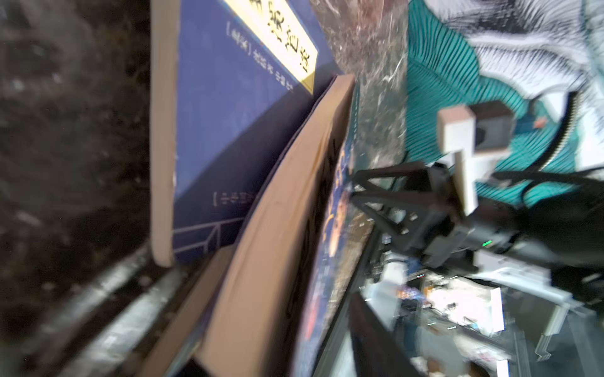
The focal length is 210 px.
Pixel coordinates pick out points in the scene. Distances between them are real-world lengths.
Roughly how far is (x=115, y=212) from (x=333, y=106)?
12.7 cm

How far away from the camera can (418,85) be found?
0.56 metres

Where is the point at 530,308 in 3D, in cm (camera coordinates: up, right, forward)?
(-36.5, 72.2, 65.2)

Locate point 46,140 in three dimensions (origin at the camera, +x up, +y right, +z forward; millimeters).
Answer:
(12, -79, 67)

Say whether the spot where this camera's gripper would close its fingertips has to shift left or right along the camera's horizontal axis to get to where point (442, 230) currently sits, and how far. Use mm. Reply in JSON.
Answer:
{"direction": "right", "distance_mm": 146}

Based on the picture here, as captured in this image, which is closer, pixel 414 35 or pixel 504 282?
pixel 504 282

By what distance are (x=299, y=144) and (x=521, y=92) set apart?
61.9cm

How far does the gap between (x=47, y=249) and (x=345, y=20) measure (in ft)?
0.89

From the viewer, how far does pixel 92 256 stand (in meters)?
0.08

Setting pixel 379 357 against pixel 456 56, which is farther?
pixel 456 56

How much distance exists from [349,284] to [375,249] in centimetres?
9.3

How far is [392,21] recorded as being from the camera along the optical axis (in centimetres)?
36.1

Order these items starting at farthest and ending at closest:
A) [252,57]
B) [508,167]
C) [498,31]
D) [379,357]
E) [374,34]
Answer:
[508,167] → [498,31] → [374,34] → [252,57] → [379,357]

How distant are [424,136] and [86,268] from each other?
27.94 inches

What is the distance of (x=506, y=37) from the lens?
1.425ft

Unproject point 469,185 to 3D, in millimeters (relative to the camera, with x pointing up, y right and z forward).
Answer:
(-3, 159, 194)

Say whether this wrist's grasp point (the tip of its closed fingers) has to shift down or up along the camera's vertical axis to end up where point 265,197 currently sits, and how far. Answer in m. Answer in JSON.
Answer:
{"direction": "up", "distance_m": 0.044}

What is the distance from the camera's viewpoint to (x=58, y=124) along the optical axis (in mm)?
69

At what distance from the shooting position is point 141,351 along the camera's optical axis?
96 millimetres

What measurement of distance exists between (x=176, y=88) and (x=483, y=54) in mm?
645

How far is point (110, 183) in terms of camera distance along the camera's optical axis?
0.08 m

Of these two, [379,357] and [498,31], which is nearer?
[379,357]

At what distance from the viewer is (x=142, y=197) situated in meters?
0.09

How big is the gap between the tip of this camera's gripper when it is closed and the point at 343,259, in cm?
21.2

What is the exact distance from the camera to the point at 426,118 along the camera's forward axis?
584 millimetres

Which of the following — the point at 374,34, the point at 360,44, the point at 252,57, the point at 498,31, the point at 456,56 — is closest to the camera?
the point at 252,57

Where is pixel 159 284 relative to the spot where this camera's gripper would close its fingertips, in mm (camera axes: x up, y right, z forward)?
(6, -63, 6)
